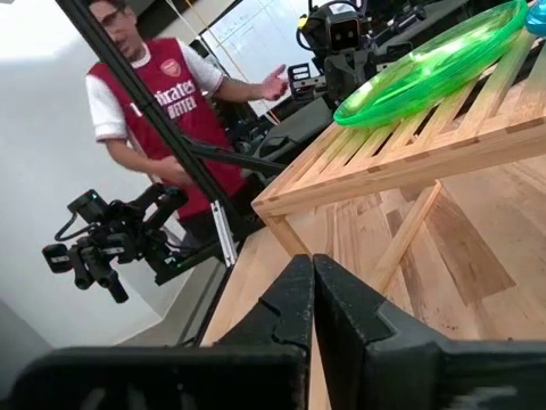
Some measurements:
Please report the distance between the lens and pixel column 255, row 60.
Approximately 3379 millimetres.

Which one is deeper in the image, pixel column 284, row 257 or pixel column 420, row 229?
That's pixel column 284, row 257.

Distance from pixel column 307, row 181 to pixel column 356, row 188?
That's roughly 51 millimetres.

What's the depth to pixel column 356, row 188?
Pixel column 356, row 188 sits about 242 millimetres away.

